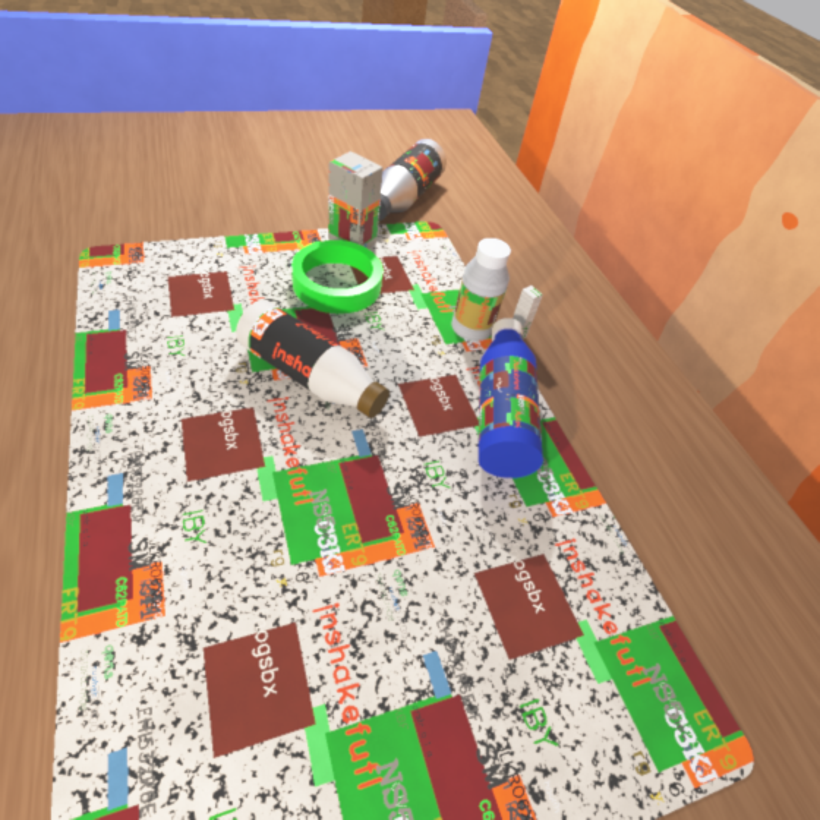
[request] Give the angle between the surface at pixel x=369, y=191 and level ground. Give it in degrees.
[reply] 90
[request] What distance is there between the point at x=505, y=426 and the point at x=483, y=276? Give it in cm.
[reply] 16.0
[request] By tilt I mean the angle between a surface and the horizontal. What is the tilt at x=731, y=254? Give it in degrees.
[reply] 90
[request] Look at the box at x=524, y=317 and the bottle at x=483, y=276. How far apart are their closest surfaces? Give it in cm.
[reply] 1.6
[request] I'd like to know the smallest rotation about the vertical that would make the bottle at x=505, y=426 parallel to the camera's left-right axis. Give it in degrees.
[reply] 84
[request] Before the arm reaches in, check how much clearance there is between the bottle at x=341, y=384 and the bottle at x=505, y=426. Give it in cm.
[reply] 8.0
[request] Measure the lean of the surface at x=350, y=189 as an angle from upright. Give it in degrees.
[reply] 0
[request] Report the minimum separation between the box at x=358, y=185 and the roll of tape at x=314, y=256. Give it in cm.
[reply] 1.0
